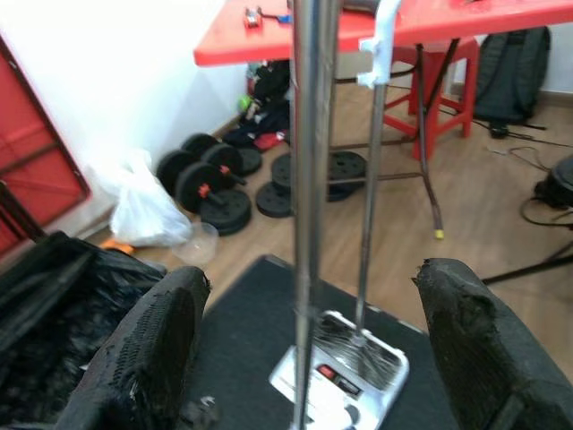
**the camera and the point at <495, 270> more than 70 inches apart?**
No

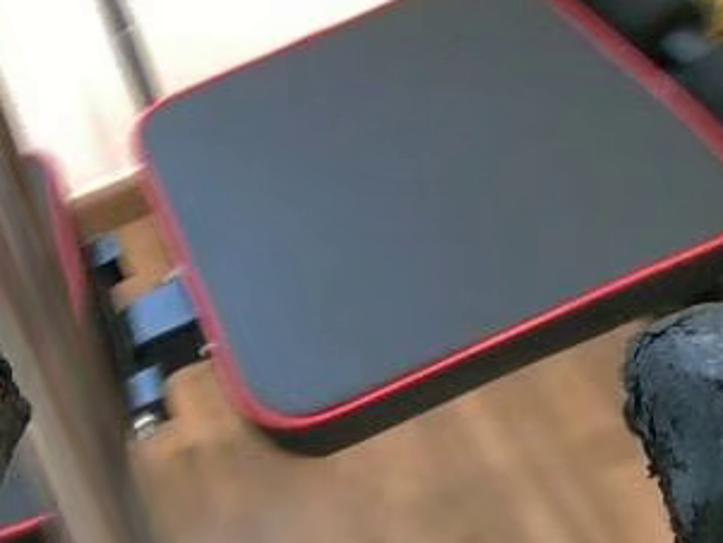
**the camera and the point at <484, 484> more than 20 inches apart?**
Yes

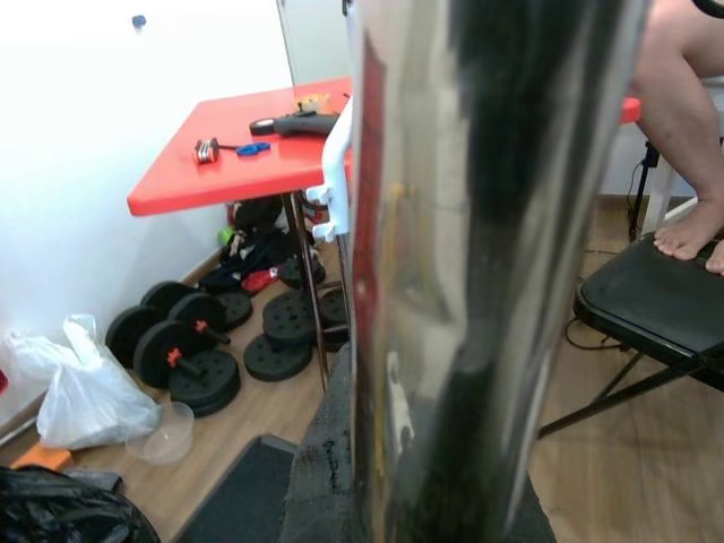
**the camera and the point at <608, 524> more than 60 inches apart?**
No

